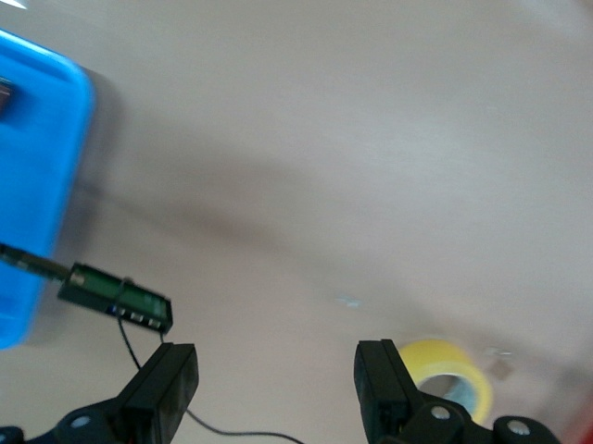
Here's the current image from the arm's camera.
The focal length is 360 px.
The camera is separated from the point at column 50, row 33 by 36.4 cm.
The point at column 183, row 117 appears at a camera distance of 38.6 cm.
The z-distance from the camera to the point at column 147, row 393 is 12.6 cm.
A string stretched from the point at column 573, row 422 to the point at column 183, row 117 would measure 63.6 cm.
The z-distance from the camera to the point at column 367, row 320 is 44.4 cm.
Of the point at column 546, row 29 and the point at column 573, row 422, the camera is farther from the point at column 573, row 422.
